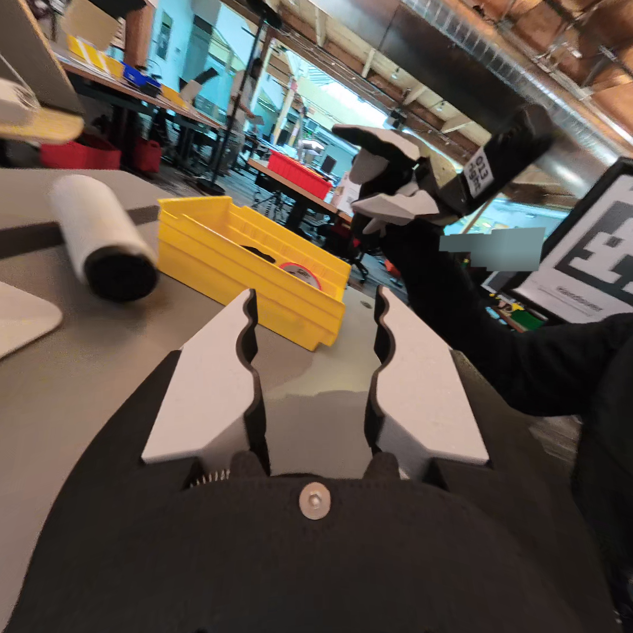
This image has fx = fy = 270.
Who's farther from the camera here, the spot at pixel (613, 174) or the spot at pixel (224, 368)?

spot at pixel (613, 174)

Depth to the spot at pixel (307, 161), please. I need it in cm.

336.9

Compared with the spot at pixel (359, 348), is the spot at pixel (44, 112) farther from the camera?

no

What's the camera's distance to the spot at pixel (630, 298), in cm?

49.5

